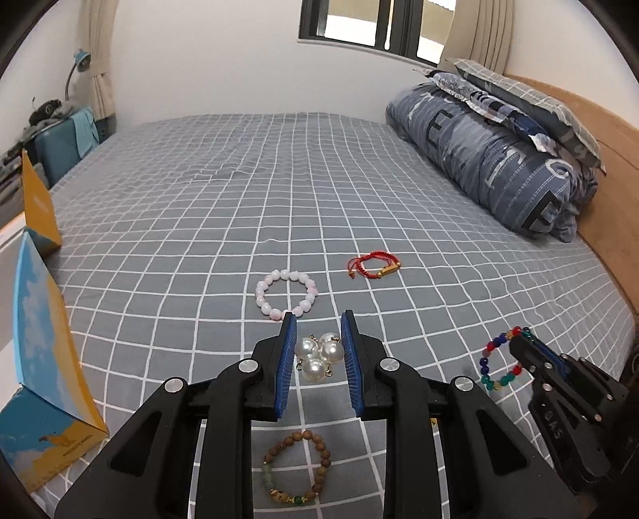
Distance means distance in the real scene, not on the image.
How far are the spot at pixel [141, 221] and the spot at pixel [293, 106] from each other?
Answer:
The distance from the spot at pixel [141, 221] to the spot at pixel [293, 106] is 90.1cm.
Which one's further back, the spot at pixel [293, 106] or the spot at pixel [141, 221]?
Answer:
Of the spot at pixel [293, 106] and the spot at pixel [141, 221], the one with the larger depth is the spot at pixel [293, 106].
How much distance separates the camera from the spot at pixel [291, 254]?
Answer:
The z-distance from the camera to the spot at pixel [291, 254] is 33.5cm.
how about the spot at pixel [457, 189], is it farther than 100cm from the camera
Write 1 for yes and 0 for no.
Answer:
0
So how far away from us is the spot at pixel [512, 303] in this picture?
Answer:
Looking through the camera, the spot at pixel [512, 303] is about 29.2cm away.
